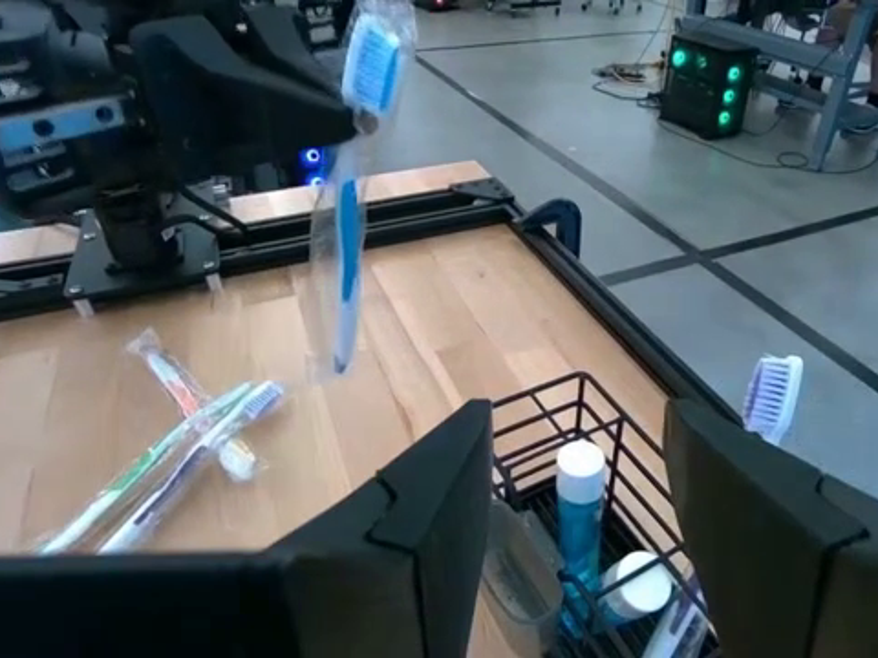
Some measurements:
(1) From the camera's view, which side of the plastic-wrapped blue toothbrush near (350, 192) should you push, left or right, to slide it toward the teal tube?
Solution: Left.
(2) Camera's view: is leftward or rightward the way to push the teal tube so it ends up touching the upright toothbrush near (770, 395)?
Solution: Rightward.
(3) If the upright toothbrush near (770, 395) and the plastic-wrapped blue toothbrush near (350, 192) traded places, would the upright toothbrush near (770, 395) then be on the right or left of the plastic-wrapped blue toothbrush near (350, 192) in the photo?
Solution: Left.
